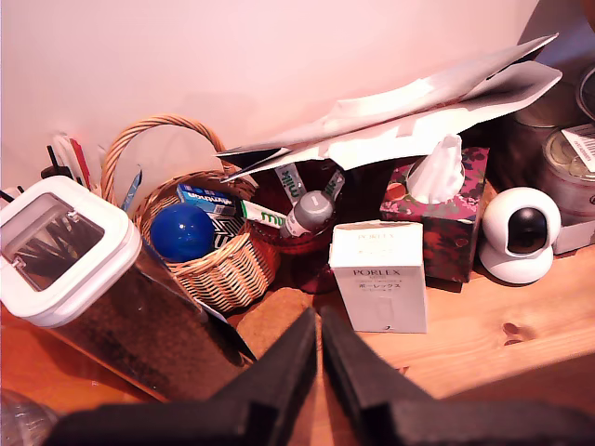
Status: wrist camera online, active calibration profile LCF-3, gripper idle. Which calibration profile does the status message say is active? The active calibration profile is LCF-3.
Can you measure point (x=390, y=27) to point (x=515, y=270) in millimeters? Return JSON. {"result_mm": 325}
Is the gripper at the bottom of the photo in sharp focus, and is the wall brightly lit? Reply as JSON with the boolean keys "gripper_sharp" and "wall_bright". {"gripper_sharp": false, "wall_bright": true}
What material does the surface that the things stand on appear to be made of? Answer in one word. Wood
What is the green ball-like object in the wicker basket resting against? It's blue, not green; it rests against the basket's contents.
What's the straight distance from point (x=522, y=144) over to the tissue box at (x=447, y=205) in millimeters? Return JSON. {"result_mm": 167}
